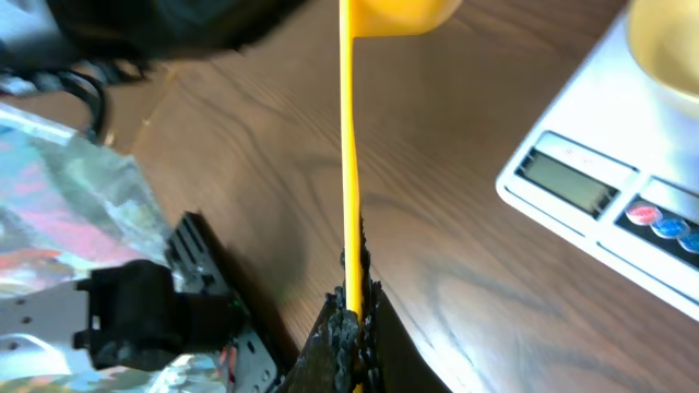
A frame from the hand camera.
Estimate the distance between the camera and the spot at pixel column 94, row 373.
Answer: Approx. 27.2 centimeters.
Measured from the camera, is the spot at pixel column 494, row 275 farther than the spot at pixel column 86, row 185?
Answer: Nope.
Give the 3D distance separating the spot at pixel column 149, row 320 and the spot at pixel column 494, row 275.
Answer: Approx. 29.5 centimeters.
